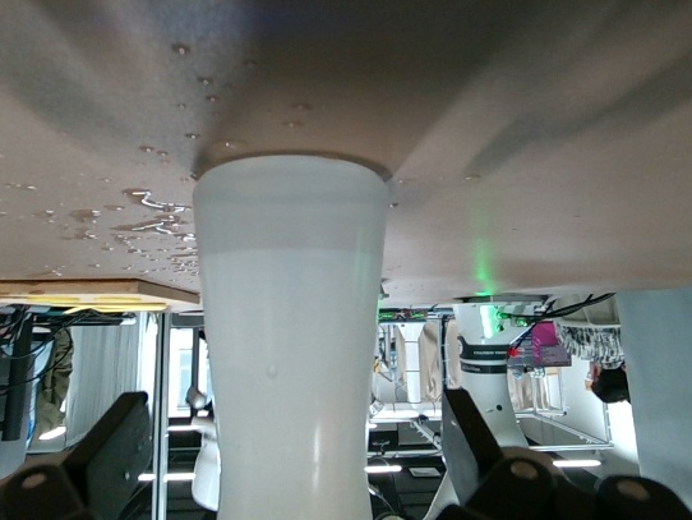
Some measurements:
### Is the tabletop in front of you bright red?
No, it's brownish grey

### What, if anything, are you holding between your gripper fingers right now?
Nothing, the fingers are open

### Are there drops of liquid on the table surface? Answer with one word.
Yes

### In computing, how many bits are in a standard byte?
Eight bits

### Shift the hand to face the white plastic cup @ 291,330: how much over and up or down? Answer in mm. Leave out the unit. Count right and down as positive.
[-1, -27]

